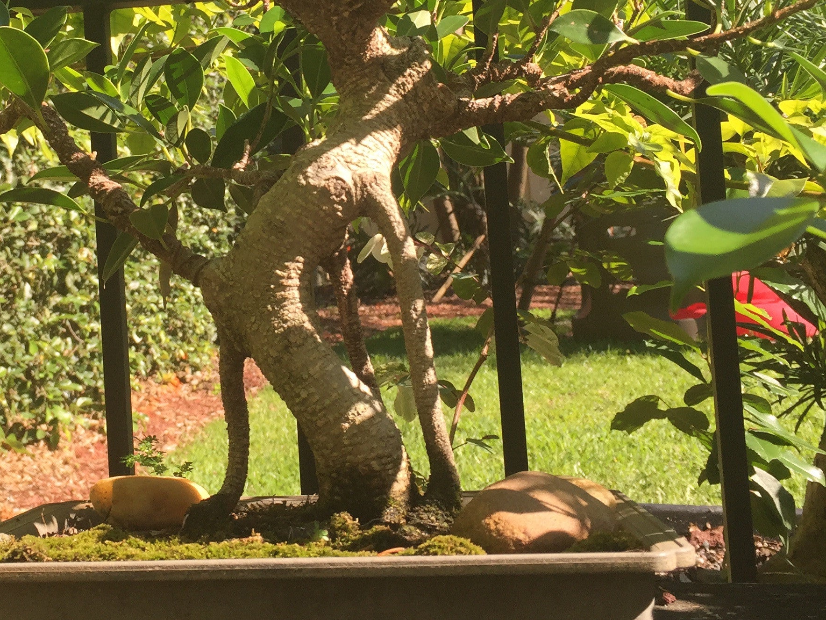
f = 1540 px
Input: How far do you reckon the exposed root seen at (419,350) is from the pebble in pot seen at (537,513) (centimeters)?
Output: 9.5 cm
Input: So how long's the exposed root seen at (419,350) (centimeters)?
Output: 15.3 cm
